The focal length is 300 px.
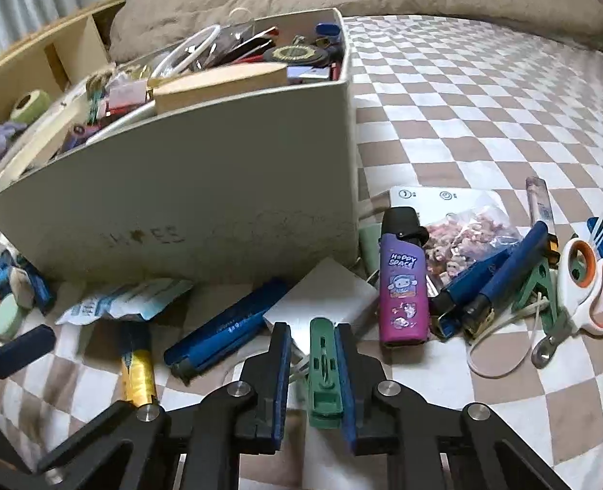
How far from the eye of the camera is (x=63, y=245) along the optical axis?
167 mm

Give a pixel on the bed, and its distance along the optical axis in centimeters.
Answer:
[478,117], 25.9 centimeters

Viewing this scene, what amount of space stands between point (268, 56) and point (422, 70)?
297 millimetres

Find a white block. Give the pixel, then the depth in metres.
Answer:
(326, 296), 0.137 metres

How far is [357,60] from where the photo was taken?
404 millimetres

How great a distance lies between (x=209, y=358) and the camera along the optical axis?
140 millimetres

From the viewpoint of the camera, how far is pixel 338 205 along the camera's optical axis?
12.5 centimetres

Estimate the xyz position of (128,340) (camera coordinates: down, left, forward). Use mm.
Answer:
(56, 104, 150)

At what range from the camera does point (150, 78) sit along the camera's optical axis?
166 mm

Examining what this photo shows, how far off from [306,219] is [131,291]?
113 mm

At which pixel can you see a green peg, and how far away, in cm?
(323, 373), 10.0 cm

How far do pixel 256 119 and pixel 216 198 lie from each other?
1.72 inches

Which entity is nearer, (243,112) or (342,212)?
(243,112)

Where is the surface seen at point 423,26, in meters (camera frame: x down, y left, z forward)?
(-0.557, -0.299, 0.556)

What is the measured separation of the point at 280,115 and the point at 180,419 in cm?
9.9

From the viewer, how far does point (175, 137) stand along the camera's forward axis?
0.10m

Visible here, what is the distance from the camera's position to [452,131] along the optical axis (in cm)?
24.5

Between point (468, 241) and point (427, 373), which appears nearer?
point (427, 373)

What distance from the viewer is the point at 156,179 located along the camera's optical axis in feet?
0.38

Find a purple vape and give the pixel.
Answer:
[400,281]

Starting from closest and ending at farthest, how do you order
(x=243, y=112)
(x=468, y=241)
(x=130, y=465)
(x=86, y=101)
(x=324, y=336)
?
(x=130, y=465) < (x=243, y=112) < (x=324, y=336) < (x=468, y=241) < (x=86, y=101)
